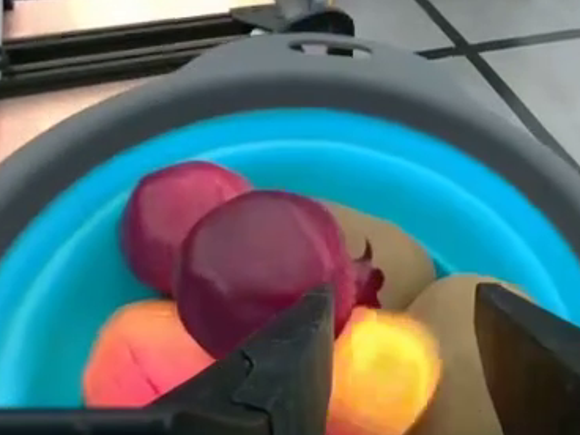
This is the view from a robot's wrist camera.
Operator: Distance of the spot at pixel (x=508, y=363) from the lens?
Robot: 8.4 centimeters.
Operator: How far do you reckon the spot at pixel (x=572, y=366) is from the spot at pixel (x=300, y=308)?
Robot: 4.6 centimeters.
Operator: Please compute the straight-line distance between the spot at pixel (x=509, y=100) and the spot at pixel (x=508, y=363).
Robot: 207.4 centimeters.
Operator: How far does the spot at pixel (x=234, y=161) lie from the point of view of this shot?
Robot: 19.1 centimeters.
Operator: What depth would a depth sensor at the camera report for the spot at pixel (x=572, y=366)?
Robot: 6.4 centimeters.
